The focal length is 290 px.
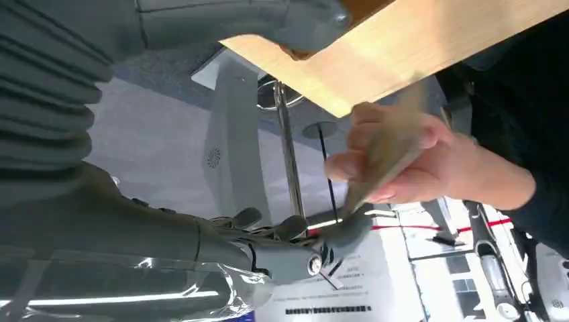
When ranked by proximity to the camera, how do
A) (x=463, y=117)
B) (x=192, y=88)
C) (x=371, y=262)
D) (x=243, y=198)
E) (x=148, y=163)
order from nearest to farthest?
(x=463, y=117), (x=243, y=198), (x=192, y=88), (x=148, y=163), (x=371, y=262)

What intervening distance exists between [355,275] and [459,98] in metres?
4.847

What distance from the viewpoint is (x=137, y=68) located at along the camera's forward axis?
139.6 cm

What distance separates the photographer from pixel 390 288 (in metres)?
4.729

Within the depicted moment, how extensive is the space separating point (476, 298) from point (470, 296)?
83 millimetres

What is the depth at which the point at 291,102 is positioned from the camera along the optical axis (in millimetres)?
1906

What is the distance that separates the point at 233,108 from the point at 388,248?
15.120 feet

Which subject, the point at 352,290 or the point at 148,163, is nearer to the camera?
the point at 148,163

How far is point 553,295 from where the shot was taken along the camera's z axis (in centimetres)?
125.2

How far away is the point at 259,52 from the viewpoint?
0.397m

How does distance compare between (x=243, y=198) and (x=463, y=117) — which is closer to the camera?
(x=463, y=117)

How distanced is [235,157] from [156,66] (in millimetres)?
633

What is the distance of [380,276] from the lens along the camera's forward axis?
486.2 cm

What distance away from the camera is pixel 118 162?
2375 millimetres

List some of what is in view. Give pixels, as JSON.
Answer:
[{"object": "tan card", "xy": [385, 157]}]

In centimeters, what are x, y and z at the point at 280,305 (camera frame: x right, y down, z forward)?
(-8.4, 291.8, 591.2)

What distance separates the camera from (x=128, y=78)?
1.454 metres

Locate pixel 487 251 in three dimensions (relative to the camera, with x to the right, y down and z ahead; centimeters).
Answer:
(103.6, 45.2, 147.1)
